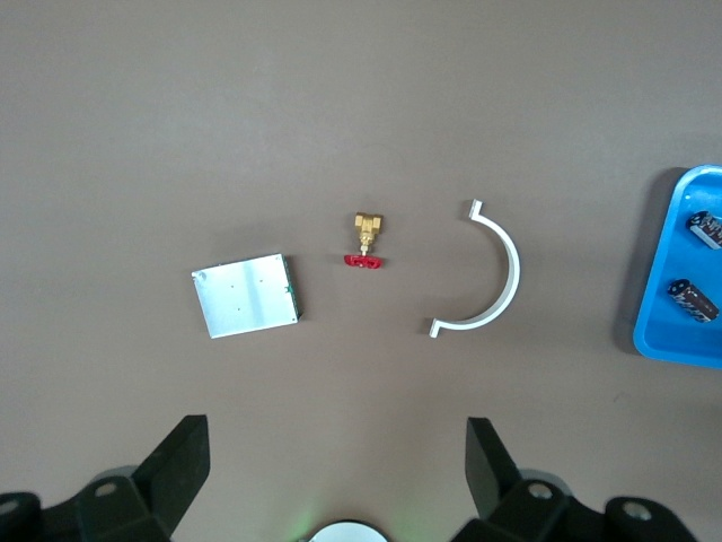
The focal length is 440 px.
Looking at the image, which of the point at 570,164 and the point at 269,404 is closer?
the point at 570,164

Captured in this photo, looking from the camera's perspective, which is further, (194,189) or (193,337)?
(193,337)

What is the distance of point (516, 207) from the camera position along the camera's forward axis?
59.7 cm

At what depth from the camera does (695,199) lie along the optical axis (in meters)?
0.578

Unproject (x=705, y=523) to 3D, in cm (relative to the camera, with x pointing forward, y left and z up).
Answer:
(68.4, -53.5, -38.8)

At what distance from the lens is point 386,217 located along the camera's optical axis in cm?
60.9

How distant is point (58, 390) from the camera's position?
691 millimetres

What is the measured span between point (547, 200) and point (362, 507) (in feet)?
1.818

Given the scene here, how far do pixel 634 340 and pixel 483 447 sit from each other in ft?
1.898

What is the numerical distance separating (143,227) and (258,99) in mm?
247

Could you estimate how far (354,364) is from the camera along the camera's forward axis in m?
0.657

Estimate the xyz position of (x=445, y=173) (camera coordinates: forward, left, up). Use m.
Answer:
(0.592, -0.109, 0.139)

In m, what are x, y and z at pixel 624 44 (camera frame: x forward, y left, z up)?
(0.548, -0.329, 0.292)

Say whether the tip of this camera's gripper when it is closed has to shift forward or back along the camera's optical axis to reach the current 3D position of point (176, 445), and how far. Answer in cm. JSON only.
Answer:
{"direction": "back", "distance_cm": 3.8}

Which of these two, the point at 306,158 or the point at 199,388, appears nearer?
the point at 306,158

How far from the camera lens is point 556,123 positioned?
57.2cm

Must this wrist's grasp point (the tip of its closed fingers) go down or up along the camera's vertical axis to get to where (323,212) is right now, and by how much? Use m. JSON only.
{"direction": "up", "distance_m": 0.150}

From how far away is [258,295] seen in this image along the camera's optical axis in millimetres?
603

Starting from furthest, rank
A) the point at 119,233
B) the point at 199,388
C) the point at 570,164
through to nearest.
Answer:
the point at 199,388
the point at 119,233
the point at 570,164

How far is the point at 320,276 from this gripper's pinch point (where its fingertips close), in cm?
47.4

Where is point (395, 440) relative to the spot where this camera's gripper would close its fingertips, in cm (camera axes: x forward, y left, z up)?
(51.6, -5.8, -19.5)

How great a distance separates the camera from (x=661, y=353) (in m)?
0.598

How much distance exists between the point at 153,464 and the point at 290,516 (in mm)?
699

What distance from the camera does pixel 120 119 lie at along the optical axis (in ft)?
1.965

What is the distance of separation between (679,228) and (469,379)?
0.354 meters

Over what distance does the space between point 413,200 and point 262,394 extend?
372 millimetres

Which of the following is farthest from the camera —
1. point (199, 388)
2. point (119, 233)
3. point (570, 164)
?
point (199, 388)
